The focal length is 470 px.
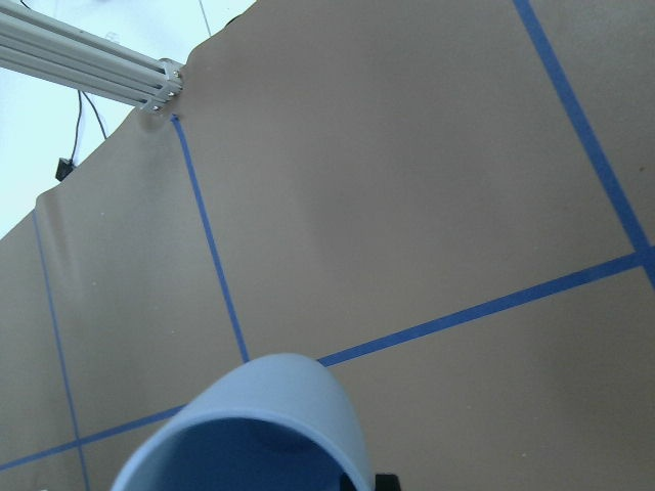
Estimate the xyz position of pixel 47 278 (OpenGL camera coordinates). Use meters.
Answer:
(-0.467, -0.058, -0.786)

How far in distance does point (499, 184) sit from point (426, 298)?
0.372 feet

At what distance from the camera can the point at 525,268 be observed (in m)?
0.366

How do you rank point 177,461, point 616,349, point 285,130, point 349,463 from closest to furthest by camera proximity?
point 349,463 → point 177,461 → point 616,349 → point 285,130

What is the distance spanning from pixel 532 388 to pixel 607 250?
117mm

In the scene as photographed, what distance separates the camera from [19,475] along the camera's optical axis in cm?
84.1

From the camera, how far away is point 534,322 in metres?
0.362

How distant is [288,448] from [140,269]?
49.0 cm

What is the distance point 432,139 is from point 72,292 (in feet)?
2.023

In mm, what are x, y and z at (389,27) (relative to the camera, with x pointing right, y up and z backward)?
(57, 200, -435)

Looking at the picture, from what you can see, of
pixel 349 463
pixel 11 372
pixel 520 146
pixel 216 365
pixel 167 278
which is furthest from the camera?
pixel 11 372

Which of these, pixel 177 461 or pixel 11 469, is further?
pixel 11 469

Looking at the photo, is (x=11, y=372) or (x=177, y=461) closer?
(x=177, y=461)

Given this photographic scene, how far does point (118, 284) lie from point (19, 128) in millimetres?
635

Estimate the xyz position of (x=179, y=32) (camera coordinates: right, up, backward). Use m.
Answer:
(-0.236, 0.337, -0.751)

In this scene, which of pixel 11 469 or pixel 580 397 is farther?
pixel 11 469

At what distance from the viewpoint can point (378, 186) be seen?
17.31 inches

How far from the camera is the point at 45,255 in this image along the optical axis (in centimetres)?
79.1

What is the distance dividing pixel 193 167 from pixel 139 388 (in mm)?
309

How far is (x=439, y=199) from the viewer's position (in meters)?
0.406

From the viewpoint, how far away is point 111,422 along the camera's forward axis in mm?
678

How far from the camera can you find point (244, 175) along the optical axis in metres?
0.535

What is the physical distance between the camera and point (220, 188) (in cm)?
55.6
